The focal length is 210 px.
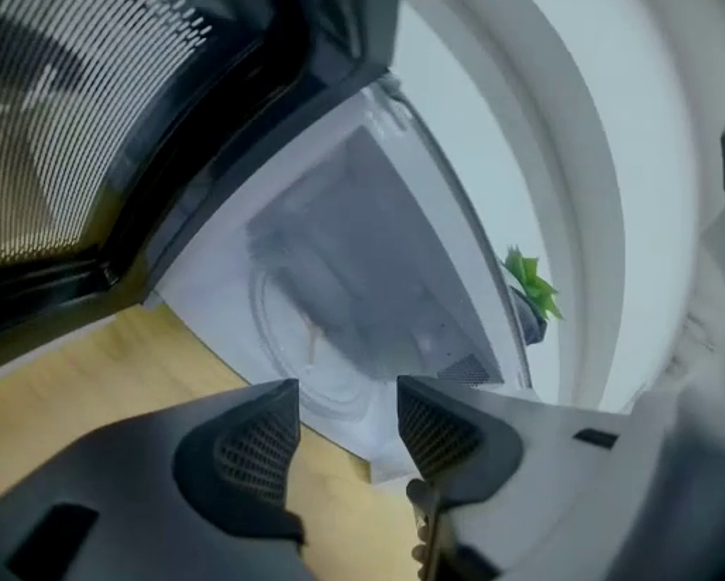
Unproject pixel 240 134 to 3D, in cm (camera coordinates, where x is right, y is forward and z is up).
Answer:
(-5.3, 7.0, 6.8)

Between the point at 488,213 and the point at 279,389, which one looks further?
the point at 488,213

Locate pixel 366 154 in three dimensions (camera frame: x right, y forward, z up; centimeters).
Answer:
(0.3, 12.4, 8.9)

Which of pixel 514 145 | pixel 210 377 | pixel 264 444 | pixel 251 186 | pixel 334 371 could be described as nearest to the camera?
pixel 264 444

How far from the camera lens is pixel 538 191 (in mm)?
428

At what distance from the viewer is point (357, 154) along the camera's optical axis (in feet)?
0.423

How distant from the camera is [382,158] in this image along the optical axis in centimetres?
11.8

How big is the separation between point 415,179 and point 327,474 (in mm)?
311

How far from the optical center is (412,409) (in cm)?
8.3

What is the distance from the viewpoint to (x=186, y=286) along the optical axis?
14.7cm

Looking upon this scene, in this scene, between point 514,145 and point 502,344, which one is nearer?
point 502,344

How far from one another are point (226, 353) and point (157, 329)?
65 millimetres

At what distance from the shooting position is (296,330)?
248 millimetres

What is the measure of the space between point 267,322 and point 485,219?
497mm

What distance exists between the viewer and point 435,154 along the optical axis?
111mm

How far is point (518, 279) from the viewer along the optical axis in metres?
0.328

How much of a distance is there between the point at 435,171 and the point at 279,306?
0.210 m

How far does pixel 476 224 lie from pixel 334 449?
0.292 m

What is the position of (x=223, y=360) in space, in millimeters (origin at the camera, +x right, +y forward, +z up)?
(-130, 174, -68)

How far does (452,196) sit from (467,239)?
0.105 feet

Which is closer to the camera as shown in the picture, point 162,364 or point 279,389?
point 279,389

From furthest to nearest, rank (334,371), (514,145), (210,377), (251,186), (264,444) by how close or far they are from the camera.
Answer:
(514,145), (334,371), (210,377), (251,186), (264,444)

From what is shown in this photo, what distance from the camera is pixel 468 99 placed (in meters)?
0.337
